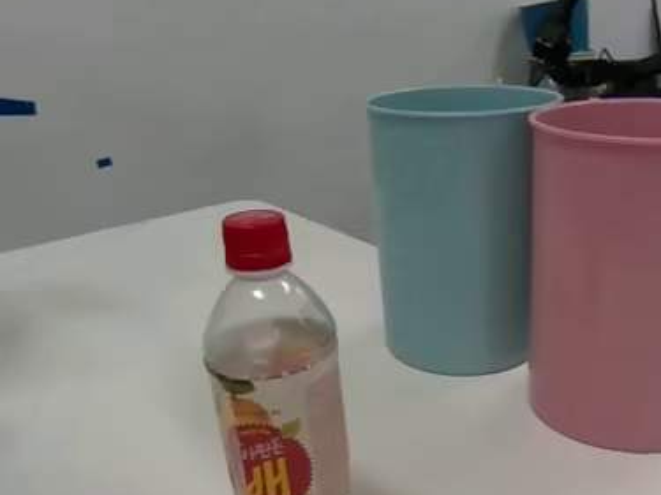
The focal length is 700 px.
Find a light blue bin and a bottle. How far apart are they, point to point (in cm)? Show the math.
Light blue bin: pixel (452, 222), depth ≈ 54.0 cm
Bottle: pixel (277, 414), depth ≈ 34.0 cm
Offset in the image plane ≈ 16.3 cm
Depth offset = 54.0 - 34.0 = 20.0 cm
Distance = √(offset in the image plane² + depth offset²) = √(16.3² + 20.0²) = 25.8 cm
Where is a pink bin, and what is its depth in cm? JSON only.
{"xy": [653, 268], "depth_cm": 43.1}
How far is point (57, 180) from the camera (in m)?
1.433
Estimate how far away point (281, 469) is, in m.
0.355
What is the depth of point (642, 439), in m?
0.492
